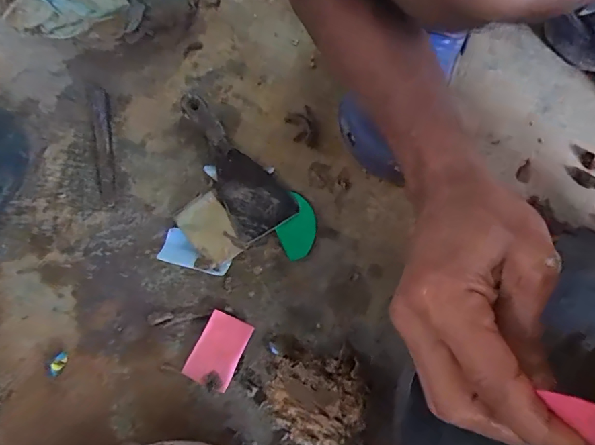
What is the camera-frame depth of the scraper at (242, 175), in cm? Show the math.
Edge pixels: (181, 97), (270, 231)
Physical size parallel to the image plane ≈ 18.2 cm
Apparent size = √((270 - 181)² + (231 - 97)²) = 161 px
Focal length ≈ 430 px
Depth = focal length × physical size / apparent size = 430 × 18.2 / 161 = 48.6 cm
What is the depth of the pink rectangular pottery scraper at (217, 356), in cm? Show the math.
Edge pixels: (233, 316), (201, 385)
Physical size parallel to the image plane ≈ 7.7 cm
Apparent size = √((233 - 201)² + (385 - 316)²) = 76 px
Depth = focal length × physical size / apparent size = 430 × 7.7 / 76 = 43.6 cm
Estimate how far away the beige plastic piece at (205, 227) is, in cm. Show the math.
Edge pixels: (191, 201), (229, 261)
Physical size parallel to the image plane ≈ 7.8 cm
Apparent size = √((229 - 191)² + (261 - 201)²) = 71 px
Depth = focal length × physical size / apparent size = 430 × 7.8 / 71 = 47.2 cm
